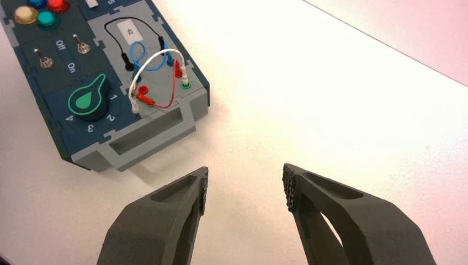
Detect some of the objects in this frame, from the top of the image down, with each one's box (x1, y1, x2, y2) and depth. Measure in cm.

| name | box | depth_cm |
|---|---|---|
| gray electronic task board | [0, 0, 209, 171] | 34.9 |
| black cable | [104, 17, 164, 71] | 34.6 |
| white cable | [128, 49, 189, 114] | 30.2 |

